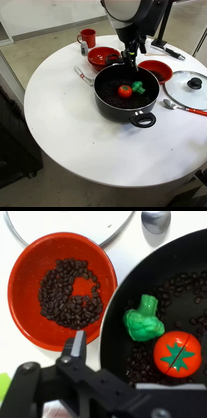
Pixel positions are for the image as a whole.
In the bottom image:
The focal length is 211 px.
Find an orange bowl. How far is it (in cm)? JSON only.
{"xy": [23, 285], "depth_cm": 32.6}
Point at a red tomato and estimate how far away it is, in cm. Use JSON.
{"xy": [177, 354], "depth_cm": 24.9}
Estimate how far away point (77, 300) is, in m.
0.332
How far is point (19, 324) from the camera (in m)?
0.311
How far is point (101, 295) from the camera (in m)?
0.322
